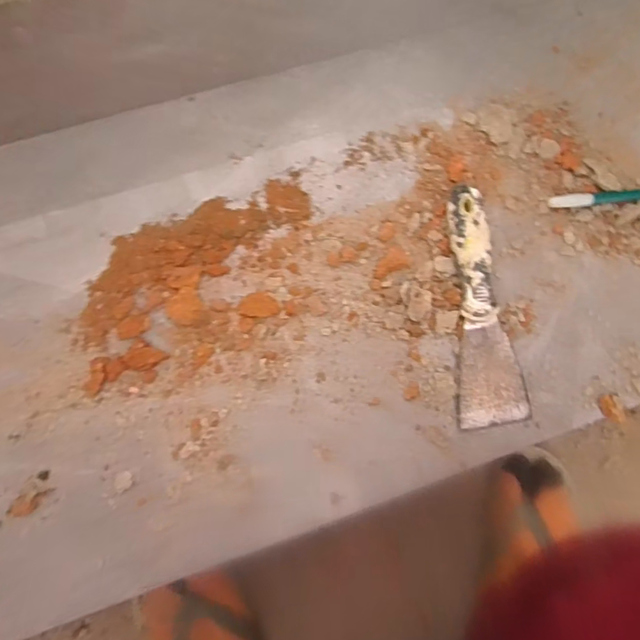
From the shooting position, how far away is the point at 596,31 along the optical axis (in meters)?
0.391

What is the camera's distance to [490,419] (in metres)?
0.392

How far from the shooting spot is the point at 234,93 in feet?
1.406

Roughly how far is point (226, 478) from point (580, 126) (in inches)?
16.34

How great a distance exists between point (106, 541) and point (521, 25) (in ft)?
1.759

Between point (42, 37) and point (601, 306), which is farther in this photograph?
point (601, 306)

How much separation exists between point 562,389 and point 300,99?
1.085ft

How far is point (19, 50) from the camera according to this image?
1.139 feet

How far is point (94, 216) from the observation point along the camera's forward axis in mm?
439

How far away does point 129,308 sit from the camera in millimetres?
426

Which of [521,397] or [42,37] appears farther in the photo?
[521,397]

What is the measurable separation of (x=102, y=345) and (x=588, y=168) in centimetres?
42.2

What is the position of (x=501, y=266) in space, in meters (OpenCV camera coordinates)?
(0.156, -0.046, 0.399)

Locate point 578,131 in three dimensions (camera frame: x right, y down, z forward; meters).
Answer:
(0.227, -0.166, 0.390)

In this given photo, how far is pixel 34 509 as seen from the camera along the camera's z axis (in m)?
0.426

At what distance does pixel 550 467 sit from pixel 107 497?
1.425 ft

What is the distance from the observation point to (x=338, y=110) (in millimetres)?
419

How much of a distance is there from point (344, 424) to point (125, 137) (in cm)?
29.9

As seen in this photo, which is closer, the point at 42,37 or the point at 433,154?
the point at 42,37

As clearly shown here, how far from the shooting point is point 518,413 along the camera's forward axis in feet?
1.279

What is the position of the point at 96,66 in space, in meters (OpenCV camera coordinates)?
(-0.156, -0.185, 0.378)
